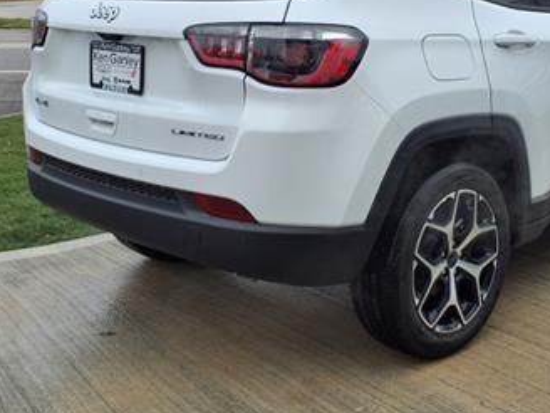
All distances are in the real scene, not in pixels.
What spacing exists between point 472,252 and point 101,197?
4.79ft

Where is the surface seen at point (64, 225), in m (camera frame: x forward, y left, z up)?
(5.76, 1.32, -0.12)

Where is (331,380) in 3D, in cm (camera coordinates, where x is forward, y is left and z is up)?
(344, -22, -67)

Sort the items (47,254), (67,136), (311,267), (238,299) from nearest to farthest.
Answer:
(311,267) < (67,136) < (238,299) < (47,254)

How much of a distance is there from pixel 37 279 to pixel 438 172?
237 centimetres

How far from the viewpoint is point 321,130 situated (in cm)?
286

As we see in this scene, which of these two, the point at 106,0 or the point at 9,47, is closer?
the point at 106,0

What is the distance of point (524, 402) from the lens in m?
3.15

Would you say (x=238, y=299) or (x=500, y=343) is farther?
(x=238, y=299)

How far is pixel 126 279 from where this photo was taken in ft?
15.2

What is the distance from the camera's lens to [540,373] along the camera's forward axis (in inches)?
132

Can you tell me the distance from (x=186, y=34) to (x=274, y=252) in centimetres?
81

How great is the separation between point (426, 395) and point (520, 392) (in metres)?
0.35

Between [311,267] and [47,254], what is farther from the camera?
[47,254]

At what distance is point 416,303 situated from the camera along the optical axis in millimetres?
3313

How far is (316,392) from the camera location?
335 cm

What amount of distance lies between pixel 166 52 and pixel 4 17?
32714 millimetres

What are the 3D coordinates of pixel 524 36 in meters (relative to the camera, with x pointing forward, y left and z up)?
(3.50, -1.02, 0.70)

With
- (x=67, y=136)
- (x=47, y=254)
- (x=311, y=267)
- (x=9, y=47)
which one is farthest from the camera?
(x=9, y=47)

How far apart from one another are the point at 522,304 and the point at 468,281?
0.67m

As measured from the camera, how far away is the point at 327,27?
9.34 feet

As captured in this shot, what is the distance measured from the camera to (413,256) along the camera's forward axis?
127 inches

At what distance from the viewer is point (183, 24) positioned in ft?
10.0
